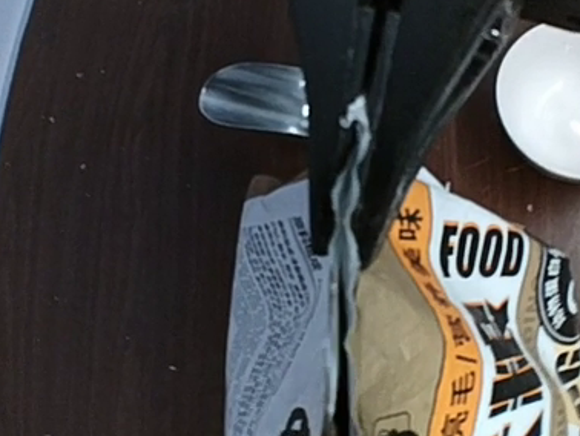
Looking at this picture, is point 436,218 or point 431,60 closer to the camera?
point 431,60

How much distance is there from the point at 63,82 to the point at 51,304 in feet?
0.822

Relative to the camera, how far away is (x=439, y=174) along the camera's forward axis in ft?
1.247

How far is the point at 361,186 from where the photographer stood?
103mm

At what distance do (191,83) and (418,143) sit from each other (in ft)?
1.367

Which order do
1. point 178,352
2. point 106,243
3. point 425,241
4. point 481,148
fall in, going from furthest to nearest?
1. point 106,243
2. point 178,352
3. point 481,148
4. point 425,241

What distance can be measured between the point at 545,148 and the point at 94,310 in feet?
1.378

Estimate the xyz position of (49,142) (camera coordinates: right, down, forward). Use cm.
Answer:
(-27.1, -8.1, 53.5)

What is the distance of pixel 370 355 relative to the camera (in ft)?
0.395

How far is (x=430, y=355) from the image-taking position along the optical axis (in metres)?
0.131

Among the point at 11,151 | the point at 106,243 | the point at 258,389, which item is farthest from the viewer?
the point at 11,151

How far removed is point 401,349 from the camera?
126mm

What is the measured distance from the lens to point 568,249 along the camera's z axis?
13.23 inches

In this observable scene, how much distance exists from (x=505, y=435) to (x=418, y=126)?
11.8 cm

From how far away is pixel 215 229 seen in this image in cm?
43.9

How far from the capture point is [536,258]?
18.8 cm

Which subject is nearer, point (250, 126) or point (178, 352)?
point (250, 126)

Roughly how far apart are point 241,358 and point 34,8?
0.620 meters

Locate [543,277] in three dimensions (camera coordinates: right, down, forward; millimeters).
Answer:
(102, 25, 191)

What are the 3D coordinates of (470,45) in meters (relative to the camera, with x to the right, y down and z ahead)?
(0.032, -0.031, 0.085)

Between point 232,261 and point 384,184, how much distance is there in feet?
1.103

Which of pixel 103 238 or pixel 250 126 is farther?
pixel 103 238

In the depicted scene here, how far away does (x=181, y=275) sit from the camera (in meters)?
0.442
